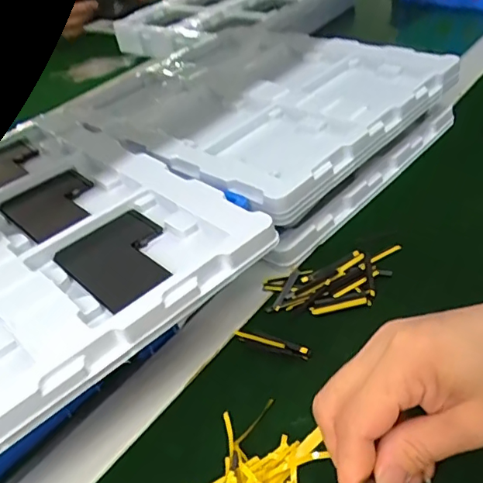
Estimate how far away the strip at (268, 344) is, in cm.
34.1
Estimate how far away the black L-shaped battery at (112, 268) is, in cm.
32.9
